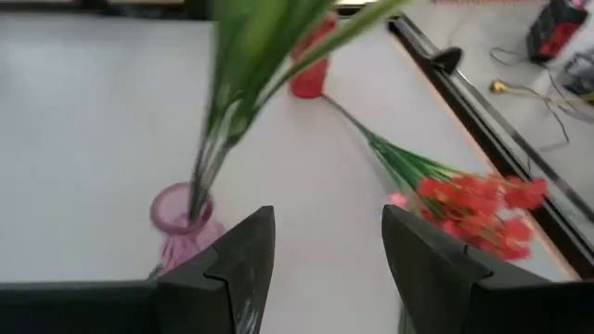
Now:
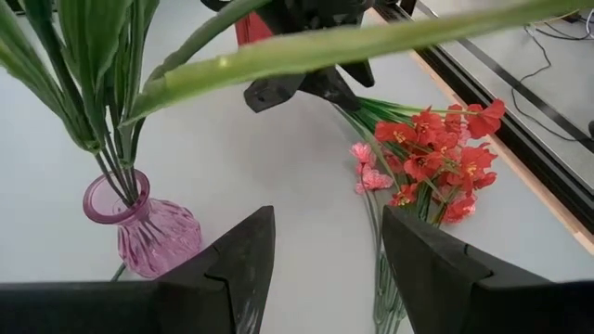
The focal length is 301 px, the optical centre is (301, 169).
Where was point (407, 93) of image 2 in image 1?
[444, 151]
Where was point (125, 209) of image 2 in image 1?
[185, 223]
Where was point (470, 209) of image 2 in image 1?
hidden
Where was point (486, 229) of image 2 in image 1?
hidden
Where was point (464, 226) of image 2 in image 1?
hidden
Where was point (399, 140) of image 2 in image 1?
[439, 199]
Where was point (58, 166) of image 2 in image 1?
[106, 159]
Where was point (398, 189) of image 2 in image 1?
hidden
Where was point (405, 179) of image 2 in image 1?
hidden
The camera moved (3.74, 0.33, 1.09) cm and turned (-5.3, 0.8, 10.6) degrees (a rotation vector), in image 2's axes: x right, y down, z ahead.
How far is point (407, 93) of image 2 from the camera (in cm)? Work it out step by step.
Match in image 1: (444, 151)
Lens distortion: small
Corrected for the turn = (444, 151) rotated by (5.3, -0.8, -10.6) degrees = (432, 97)
Disparity in x = 432 - 407 = 25 px
Pixels from centre = 432 - 301 = 131 px
Depth = (focal length * move right - pixels from centre * move ahead) / disparity = (301 * 3.74 - 131 * 1.09) / 25 = (1125.74 - 142.79) / 25 = 982.95 / 25 = 39.3 cm
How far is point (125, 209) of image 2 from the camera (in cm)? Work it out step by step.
Match in image 1: (185, 223)
Lens distortion: small
Corrected for the turn = (185, 223) rotated by (5.3, -0.8, -10.6) degrees = (191, 215)
Disparity in x = 191 - 125 = 66 px
Pixels from centre = 191 - 301 = -110 px
Depth = (focal length * move right - pixels from centre * move ahead) / disparity = (301 * 3.74 - (-110) * 1.09) / 66 = (1125.74 - (-119.9)) / 66 = 1245.64 / 66 = 18.9 cm
